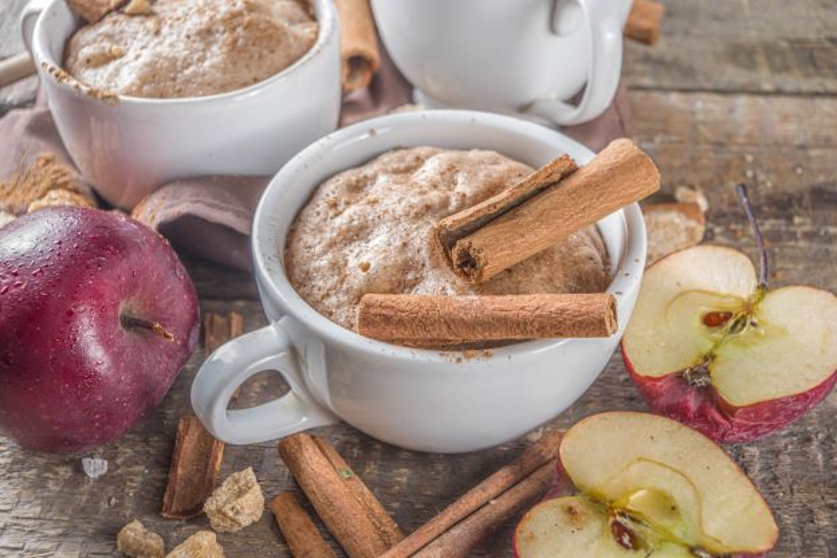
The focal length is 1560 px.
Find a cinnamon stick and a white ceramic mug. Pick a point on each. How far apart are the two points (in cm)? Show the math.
Cinnamon stick: pixel (487, 317), depth ≈ 41.6 cm
White ceramic mug: pixel (401, 372), depth ≈ 41.6 cm
Offset in the image plane ≈ 2.7 cm
Depth offset = 41.6 - 41.6 = 0.0 cm
Distance = sqrt(offset in the image plane^2 + depth offset^2) = sqrt(2.7^2 + 0.0^2) = 2.7 cm
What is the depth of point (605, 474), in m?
0.43
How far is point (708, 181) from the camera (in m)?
0.56
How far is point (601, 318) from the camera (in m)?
0.41
